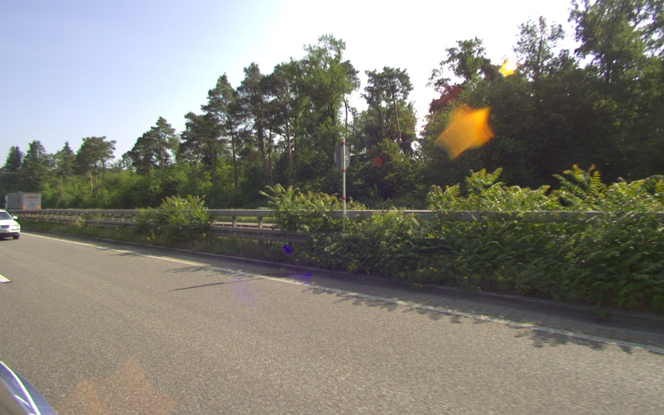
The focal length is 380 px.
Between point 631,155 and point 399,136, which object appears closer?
point 631,155

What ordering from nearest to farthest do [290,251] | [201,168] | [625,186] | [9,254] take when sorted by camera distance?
[625,186], [290,251], [9,254], [201,168]

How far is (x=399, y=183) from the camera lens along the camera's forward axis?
4019cm

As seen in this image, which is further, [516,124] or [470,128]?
[470,128]

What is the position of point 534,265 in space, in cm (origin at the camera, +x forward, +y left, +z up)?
(590, -308, -86)

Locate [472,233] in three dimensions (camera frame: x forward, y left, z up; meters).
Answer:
(6.92, -2.52, -0.45)

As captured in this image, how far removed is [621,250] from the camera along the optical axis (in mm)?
5024

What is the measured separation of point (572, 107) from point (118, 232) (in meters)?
34.3

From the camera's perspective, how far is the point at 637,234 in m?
5.06

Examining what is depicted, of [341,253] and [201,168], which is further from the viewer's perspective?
[201,168]

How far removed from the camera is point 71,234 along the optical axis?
65.5ft

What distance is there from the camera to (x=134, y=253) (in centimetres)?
1278

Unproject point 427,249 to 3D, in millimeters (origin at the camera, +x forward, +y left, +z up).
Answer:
(6995, -1728, -745)

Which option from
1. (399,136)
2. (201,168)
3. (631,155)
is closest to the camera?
(631,155)

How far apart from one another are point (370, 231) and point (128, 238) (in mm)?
11471

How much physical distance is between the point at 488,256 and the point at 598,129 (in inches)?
1292

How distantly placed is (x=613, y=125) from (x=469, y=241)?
108ft

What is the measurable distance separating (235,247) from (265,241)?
1135 millimetres

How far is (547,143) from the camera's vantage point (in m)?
33.7

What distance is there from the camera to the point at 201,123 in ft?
207

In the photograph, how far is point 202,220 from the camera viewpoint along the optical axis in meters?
12.7

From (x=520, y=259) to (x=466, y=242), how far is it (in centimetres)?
102

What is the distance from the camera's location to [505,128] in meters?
34.4
